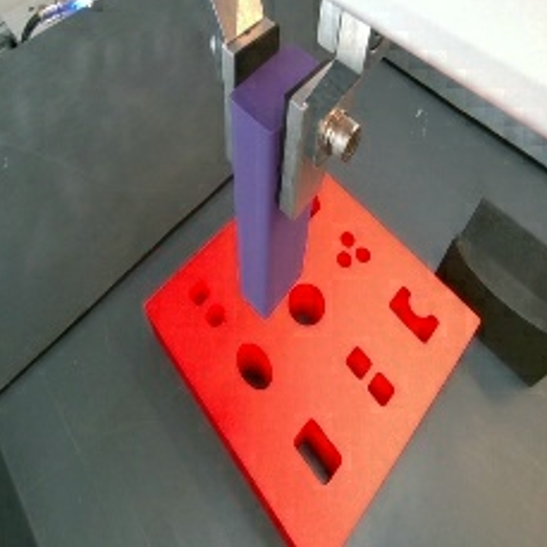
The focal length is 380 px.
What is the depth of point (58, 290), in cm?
39.3
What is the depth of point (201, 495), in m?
0.334
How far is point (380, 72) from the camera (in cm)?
59.3
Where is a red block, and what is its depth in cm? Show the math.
Location: (316, 402)
Endpoints: (225, 441), (408, 252)
Apparent size = sqrt((408 - 225)^2 + (441 - 252)^2) = 263 px
Real size ≈ 22.7 cm
Distance = focal length * real size / apparent size = 380 * 22.7 / 263 = 32.8 cm
